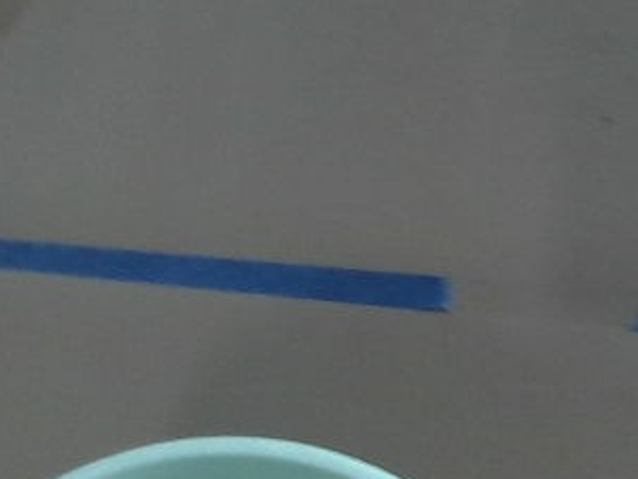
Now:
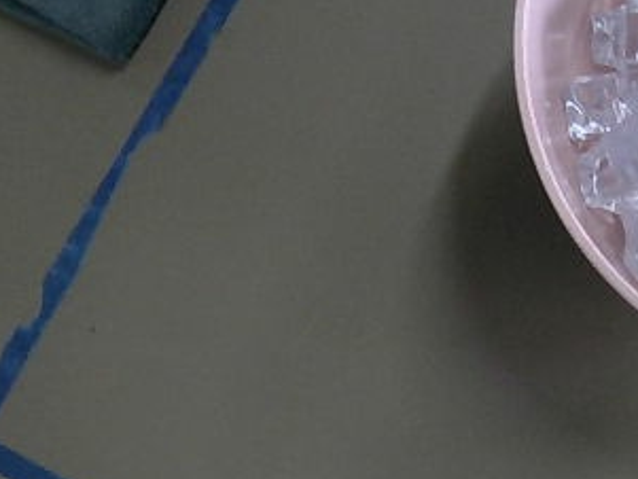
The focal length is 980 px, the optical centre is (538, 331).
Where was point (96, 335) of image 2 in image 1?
out of view
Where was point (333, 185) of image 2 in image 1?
out of view
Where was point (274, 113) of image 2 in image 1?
out of view
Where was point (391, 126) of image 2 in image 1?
out of view
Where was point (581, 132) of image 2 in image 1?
out of view
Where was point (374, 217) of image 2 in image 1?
out of view
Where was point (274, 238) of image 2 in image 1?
out of view
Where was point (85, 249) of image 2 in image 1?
out of view
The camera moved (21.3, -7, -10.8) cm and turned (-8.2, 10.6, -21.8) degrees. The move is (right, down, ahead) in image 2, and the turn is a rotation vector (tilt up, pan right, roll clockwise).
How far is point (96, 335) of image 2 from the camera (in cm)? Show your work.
Match in image 1: out of view, so can't triangulate
Depth by eye ≈ 36.2 cm
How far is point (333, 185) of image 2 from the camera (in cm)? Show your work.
Match in image 1: out of view, so can't triangulate
Depth by eye ≈ 36.7 cm
